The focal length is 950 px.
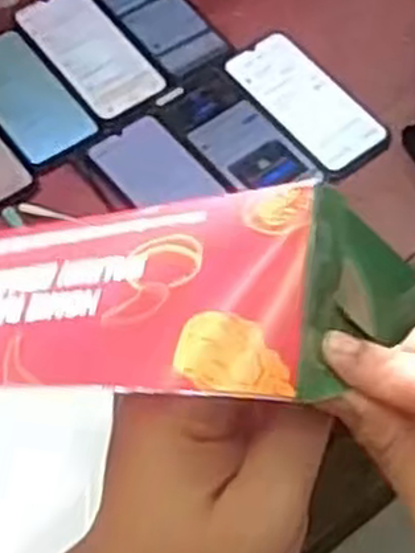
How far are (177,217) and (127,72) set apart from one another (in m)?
0.67

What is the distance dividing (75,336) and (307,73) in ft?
2.29

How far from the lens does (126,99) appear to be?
89.9 cm

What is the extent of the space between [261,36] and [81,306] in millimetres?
719

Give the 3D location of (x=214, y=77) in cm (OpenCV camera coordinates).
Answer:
(0.8, -18.7, 90.9)

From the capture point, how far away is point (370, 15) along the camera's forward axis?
0.95 meters

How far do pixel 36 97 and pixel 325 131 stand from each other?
0.27 meters

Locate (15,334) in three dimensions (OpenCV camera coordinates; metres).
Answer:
(-0.053, 0.016, 0.274)

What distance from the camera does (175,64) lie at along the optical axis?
3.005 ft

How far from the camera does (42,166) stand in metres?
0.86

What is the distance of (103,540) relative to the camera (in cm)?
29.0

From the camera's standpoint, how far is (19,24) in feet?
3.11

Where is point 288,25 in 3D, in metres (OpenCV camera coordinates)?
(0.081, -0.249, 0.950)

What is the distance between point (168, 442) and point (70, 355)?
0.04 m

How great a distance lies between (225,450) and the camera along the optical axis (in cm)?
27.8

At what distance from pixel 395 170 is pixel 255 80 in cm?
16.1

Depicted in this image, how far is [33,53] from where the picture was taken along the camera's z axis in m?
0.93

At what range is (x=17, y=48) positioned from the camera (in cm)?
93.5
